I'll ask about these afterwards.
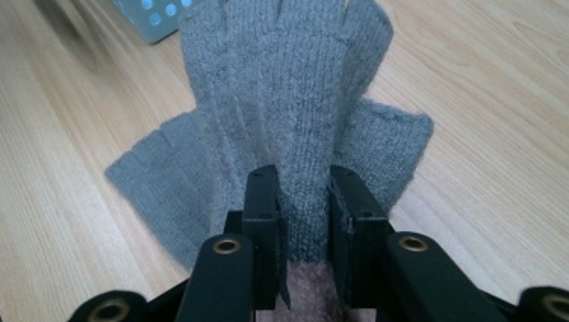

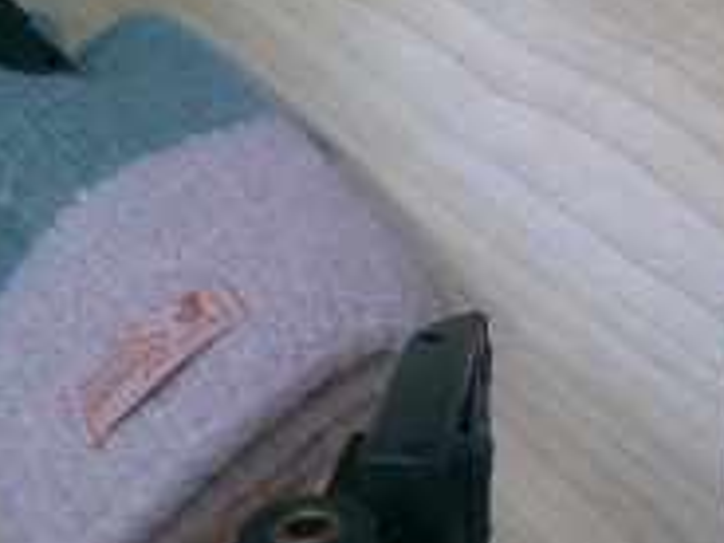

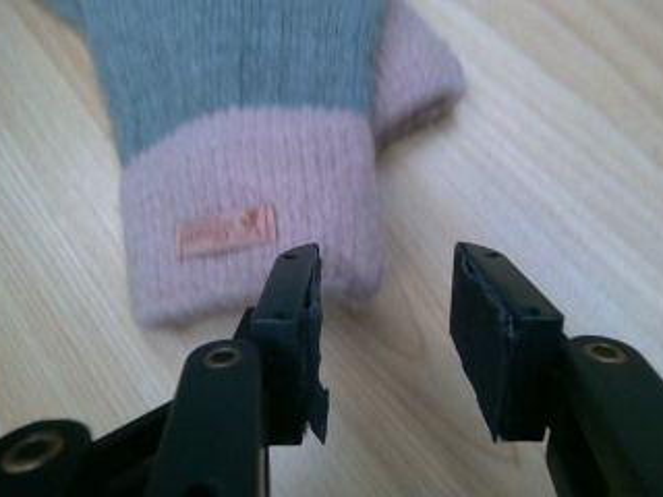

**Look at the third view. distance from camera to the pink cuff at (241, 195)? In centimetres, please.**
13.5

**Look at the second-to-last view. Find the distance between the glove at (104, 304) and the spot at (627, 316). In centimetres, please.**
9.8

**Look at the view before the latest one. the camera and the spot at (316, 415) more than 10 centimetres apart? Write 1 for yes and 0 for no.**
1

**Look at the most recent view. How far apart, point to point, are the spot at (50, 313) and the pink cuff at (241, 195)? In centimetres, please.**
7.8

